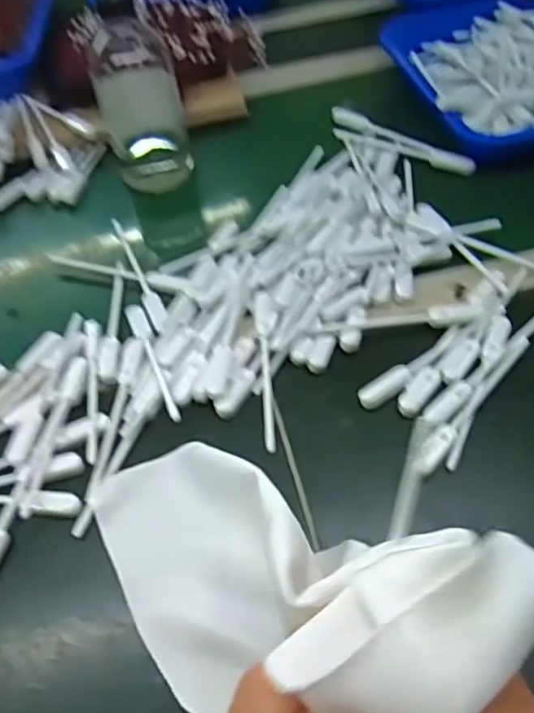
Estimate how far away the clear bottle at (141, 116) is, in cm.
62.5
